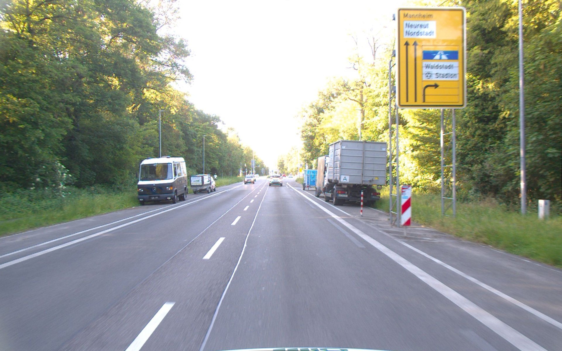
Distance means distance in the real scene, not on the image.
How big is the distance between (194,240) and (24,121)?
56.2 feet

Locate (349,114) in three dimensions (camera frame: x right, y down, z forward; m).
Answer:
(9.97, -8.66, 73.73)

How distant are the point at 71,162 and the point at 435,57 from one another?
86.4 feet

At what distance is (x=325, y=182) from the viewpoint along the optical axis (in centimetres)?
3247

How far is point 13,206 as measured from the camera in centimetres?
2202

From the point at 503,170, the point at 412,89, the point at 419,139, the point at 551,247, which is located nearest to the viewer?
the point at 551,247

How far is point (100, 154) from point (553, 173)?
32756mm

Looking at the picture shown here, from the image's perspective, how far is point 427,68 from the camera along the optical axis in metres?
14.3

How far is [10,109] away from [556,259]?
896 inches

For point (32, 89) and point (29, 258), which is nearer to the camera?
point (29, 258)

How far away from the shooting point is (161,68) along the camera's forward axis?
169 ft

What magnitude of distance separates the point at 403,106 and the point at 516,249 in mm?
5474

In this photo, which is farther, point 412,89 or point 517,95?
point 517,95

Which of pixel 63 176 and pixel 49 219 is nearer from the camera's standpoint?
pixel 49 219

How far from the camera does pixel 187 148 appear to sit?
246ft

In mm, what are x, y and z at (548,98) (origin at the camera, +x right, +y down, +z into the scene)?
(10477, -2813, 18835)

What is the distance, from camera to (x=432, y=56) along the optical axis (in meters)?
14.3

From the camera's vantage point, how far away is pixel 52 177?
2630 centimetres

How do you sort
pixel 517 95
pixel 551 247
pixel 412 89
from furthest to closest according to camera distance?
pixel 517 95 > pixel 412 89 > pixel 551 247

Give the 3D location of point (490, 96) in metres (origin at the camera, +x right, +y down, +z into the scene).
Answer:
(9.83, -3.50, 22.67)

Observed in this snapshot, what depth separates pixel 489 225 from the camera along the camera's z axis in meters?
11.8

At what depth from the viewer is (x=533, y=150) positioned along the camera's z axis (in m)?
18.7

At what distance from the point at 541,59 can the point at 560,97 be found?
5.37 feet
